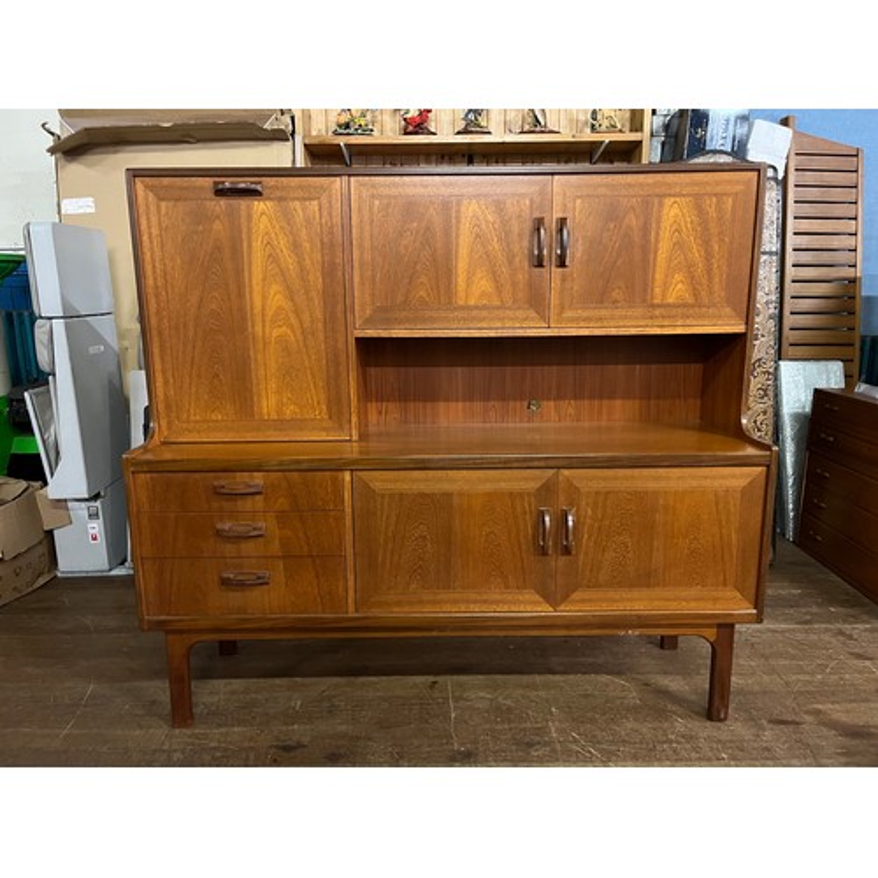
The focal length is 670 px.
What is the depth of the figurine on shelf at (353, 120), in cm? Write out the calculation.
Opposite edges: (333, 127), (375, 127)
True size ≈ 20.8 cm
Size in the image = 375 - 333 = 42 px
Depth = focal length · true size / size in the image = 670 · 20.8 / 42 = 331.8 cm
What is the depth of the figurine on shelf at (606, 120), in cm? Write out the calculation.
Opposite edges: (589, 125), (621, 125)
True size ≈ 16.2 cm
Size in the image = 621 - 589 = 32 px
Depth = focal length · true size / size in the image = 670 · 16.2 / 32 = 339.2 cm
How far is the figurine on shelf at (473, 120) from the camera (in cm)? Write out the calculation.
Opposite edges: (456, 132), (491, 132)
True size ≈ 17.3 cm
Size in the image = 491 - 456 = 35 px
Depth = focal length · true size / size in the image = 670 · 17.3 / 35 = 331.2 cm
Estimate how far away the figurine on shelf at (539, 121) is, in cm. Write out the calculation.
Opposite edges: (518, 131), (560, 131)
True size ≈ 20.4 cm
Size in the image = 560 - 518 = 42 px
Depth = focal length · true size / size in the image = 670 · 20.4 / 42 = 325.4 cm
